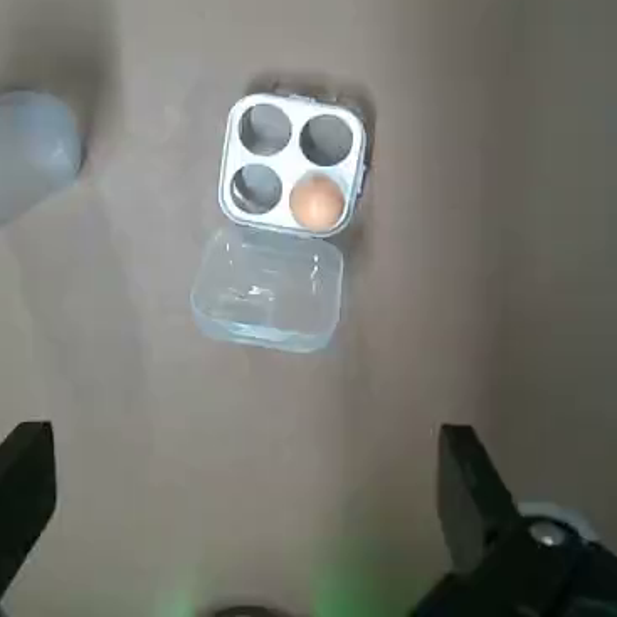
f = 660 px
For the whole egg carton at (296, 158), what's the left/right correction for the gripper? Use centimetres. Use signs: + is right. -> 1.1
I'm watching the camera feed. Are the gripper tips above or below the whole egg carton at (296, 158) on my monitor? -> below
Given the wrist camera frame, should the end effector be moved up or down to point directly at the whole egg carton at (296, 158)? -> up
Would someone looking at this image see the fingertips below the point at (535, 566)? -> no
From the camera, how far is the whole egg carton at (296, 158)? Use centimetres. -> 49.8
